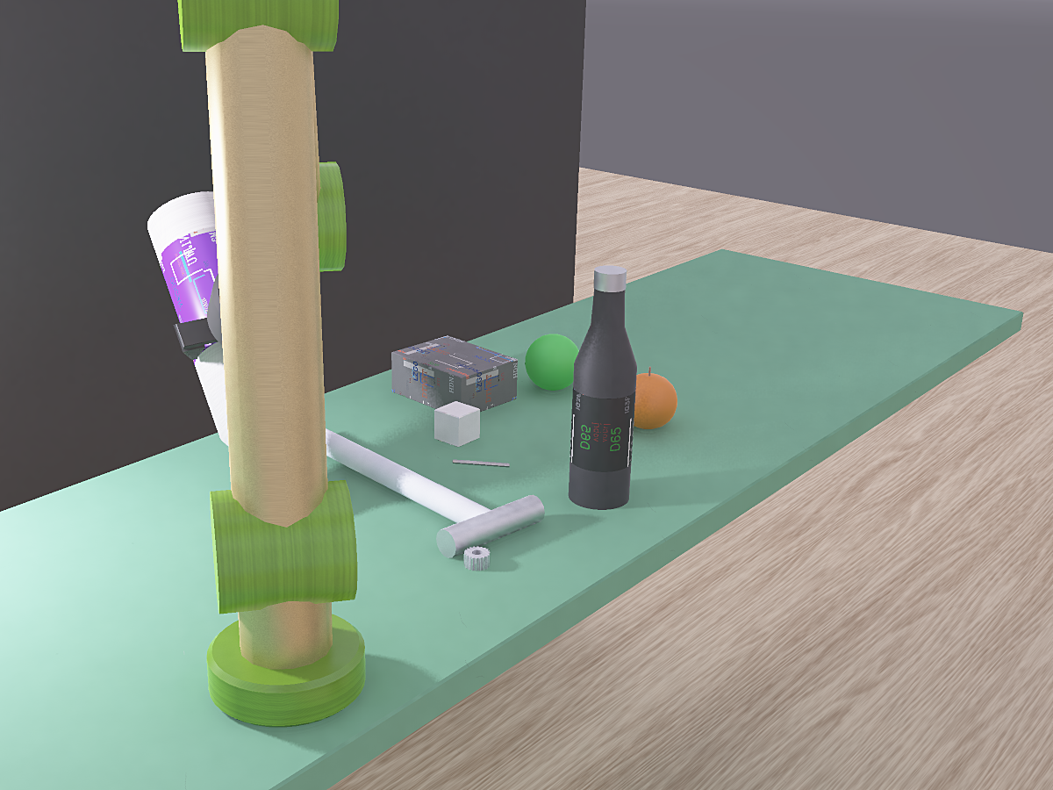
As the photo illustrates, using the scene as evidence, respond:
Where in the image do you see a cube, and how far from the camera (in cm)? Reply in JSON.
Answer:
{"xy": [456, 424], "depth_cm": 143.3}

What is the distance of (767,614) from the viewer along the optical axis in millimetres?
2691

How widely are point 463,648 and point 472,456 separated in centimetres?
37.7

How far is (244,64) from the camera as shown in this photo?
2.782 ft

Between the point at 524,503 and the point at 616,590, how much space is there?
122 mm

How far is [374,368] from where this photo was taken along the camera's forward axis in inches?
82.55

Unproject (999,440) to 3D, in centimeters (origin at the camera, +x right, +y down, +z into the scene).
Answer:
(124.5, 11.9, 357.1)

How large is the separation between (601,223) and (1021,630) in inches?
129.88

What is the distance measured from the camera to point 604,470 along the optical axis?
1295 millimetres

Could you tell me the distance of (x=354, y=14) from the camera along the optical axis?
1.884 m

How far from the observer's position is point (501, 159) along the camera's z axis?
221.9 cm

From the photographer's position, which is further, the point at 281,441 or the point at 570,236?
the point at 570,236

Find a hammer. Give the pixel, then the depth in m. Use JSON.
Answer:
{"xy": [440, 499], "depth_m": 1.273}

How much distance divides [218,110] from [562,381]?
77.2 centimetres

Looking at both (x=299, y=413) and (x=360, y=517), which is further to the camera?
(x=360, y=517)

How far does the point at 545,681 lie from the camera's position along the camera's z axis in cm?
244.3

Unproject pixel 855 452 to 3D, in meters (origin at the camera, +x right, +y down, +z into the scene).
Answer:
(0.839, 0.147, 3.466)

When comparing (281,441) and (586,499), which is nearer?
(281,441)

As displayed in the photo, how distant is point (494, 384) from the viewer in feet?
5.058
